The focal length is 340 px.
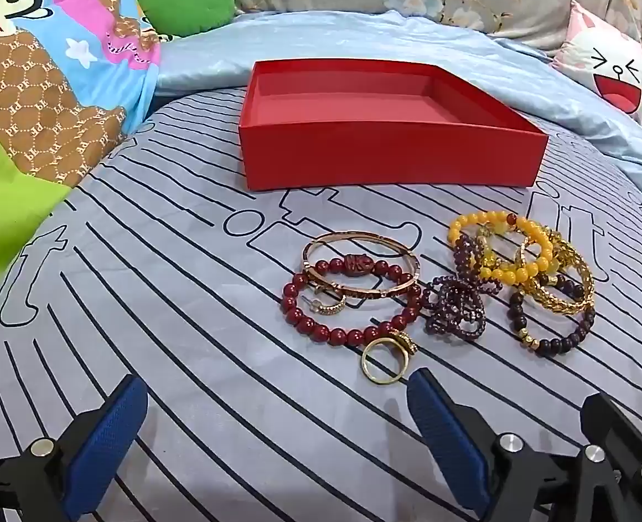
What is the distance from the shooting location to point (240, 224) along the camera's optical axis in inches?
8.13

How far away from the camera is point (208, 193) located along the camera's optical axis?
9.19 inches

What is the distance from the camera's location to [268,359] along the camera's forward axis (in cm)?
14.3

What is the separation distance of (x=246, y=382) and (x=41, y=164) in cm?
33.0

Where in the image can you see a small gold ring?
(384, 361)

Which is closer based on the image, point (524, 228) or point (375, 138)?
point (524, 228)

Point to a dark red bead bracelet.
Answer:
(351, 305)

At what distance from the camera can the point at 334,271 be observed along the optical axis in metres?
0.18

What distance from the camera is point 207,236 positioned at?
19.9 cm

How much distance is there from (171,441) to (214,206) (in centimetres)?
15.5

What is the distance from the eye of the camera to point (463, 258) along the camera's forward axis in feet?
0.56

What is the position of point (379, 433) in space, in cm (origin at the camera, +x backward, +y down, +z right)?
(-12.0, 6.6, 2.5)

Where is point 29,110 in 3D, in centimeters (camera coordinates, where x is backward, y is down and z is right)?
(-24.8, -17.8, -31.7)

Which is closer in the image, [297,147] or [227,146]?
[297,147]

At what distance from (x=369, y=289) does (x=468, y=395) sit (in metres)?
0.07

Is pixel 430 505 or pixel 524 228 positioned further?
pixel 524 228

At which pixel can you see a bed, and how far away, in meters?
(218, 444), 0.113 meters

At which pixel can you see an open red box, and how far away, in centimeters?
(384, 150), 22.1 centimeters

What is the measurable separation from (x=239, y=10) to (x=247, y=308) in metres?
1.20

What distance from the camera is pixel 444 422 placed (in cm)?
8.5

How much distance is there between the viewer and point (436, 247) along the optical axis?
195mm
